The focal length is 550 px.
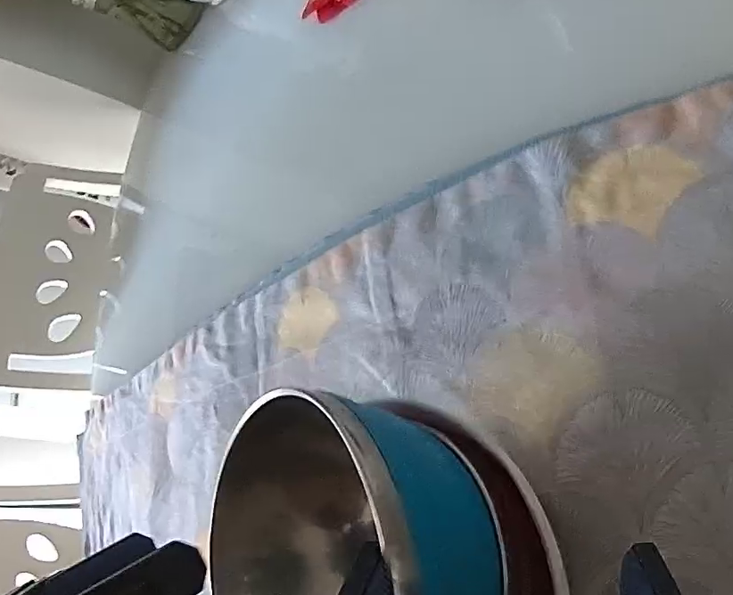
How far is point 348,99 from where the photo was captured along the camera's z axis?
33.1 cm

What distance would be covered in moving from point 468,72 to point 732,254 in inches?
6.42

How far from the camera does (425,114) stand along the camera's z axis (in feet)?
0.896

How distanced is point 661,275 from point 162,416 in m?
0.367

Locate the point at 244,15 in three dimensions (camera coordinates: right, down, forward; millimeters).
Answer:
(-152, -320, 556)

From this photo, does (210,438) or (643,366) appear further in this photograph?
(210,438)

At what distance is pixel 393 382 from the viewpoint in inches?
9.35

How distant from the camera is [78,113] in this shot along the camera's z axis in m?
0.722

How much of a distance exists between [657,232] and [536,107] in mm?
82

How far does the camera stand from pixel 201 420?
1.179ft

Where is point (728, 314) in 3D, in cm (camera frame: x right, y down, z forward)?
(11.6, 0.1, 15.2)

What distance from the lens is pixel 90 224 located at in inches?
31.75

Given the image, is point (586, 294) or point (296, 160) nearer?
point (586, 294)

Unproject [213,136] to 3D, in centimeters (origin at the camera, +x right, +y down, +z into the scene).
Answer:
(-14.3, -14.9, 47.6)

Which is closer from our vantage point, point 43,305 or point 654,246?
point 654,246

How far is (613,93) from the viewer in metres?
0.197

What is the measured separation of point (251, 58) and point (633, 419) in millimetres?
461

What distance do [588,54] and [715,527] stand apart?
0.198 metres

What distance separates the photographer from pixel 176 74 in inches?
26.27

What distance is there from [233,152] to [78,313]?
18.92 inches

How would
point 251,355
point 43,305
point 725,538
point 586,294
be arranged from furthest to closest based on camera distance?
point 43,305
point 251,355
point 586,294
point 725,538

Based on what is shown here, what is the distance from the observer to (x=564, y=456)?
0.581 ft

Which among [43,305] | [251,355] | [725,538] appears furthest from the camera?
[43,305]
